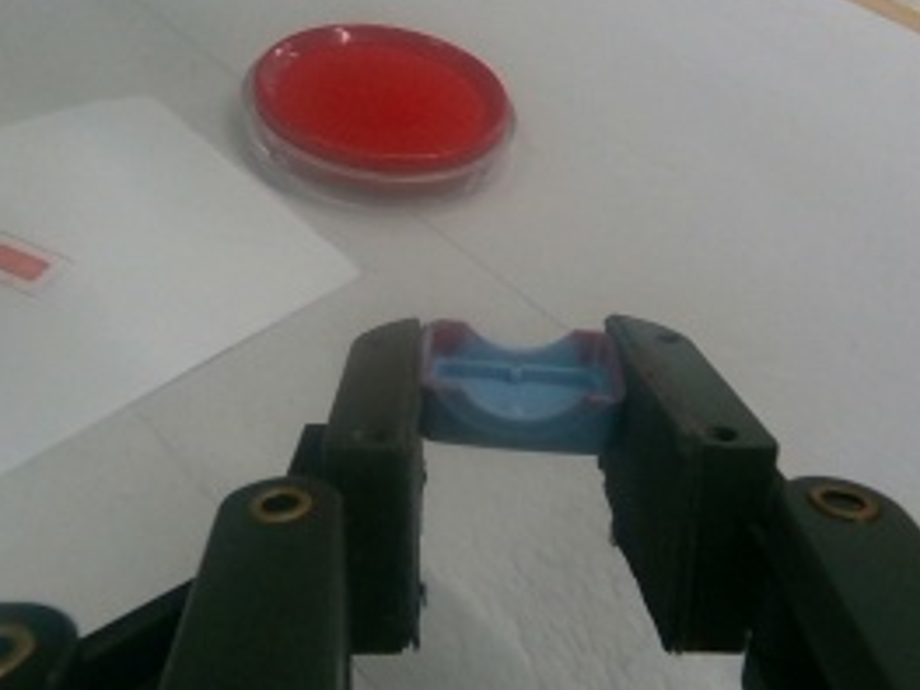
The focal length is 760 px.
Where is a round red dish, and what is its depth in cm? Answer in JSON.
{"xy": [379, 103], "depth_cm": 21.9}
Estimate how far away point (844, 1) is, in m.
0.37
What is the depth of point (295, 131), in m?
0.20
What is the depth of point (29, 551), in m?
0.13
